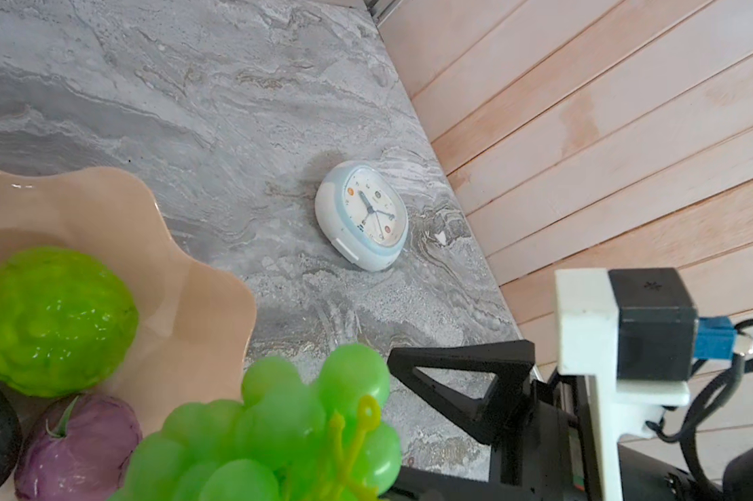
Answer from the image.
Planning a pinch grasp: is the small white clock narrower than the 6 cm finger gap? No.
